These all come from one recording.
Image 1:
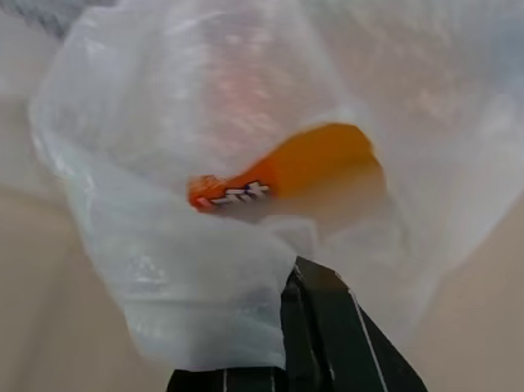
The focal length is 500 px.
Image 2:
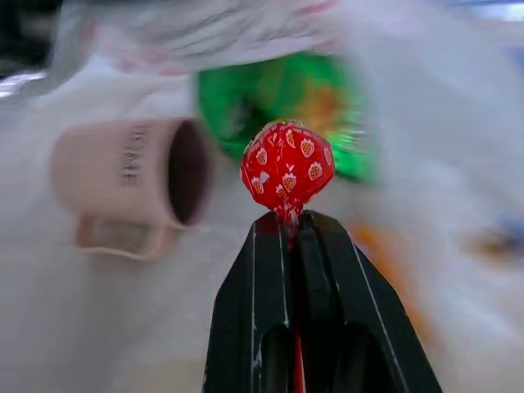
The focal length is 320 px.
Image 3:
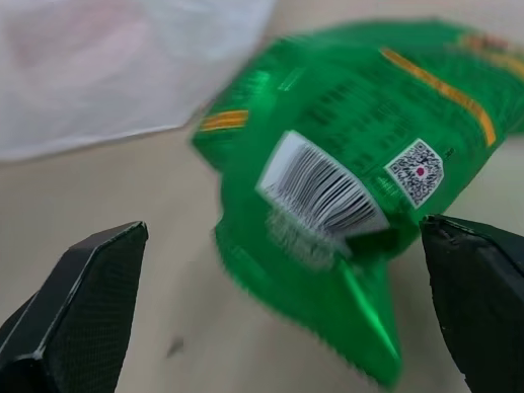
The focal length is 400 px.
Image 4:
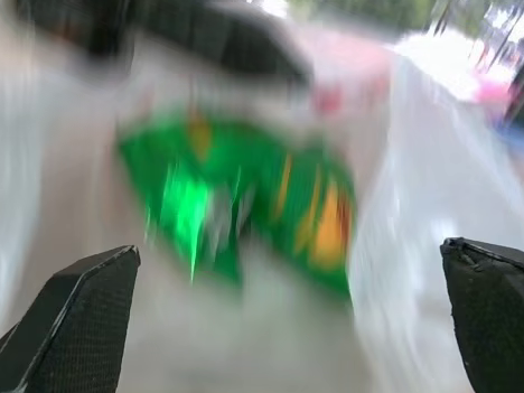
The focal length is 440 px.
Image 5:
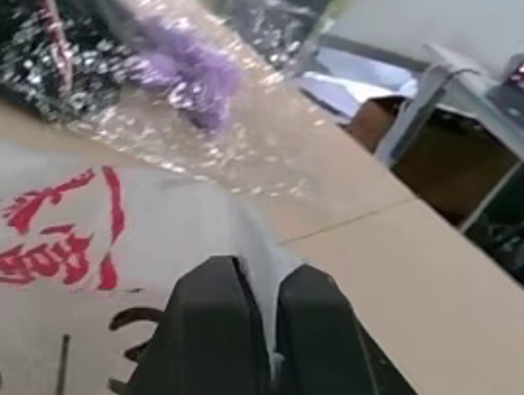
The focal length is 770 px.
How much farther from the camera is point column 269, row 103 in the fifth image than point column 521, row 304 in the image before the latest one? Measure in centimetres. 58.2 cm
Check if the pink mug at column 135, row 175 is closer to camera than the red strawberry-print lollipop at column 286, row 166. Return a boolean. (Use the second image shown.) False
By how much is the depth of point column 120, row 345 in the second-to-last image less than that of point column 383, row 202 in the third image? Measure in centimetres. 2.1 cm
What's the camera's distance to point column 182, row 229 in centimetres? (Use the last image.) About 12.2 cm
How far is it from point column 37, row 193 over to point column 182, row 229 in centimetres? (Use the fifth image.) About 2.8 cm
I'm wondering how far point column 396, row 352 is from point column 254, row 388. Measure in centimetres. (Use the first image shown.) About 2.0 cm
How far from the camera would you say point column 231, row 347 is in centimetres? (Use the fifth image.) About 7.6 cm
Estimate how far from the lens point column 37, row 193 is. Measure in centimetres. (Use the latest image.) About 13.0 cm
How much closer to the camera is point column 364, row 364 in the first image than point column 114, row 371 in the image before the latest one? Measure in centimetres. 2.2 cm
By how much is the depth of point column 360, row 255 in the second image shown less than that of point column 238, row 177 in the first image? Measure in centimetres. 9.2 cm
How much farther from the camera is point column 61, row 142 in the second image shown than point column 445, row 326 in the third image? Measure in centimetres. 13.6 cm
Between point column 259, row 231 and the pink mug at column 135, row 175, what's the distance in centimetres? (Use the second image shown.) About 14.3 cm
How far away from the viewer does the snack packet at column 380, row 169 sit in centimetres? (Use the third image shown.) About 11.0 cm
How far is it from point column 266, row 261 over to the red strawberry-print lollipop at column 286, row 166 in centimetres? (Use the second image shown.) About 3.4 cm
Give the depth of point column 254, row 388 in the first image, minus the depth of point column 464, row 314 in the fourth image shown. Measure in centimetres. -3.3 cm
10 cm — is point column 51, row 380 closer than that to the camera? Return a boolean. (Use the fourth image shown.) True
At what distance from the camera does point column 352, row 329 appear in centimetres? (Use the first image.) About 6.7 cm
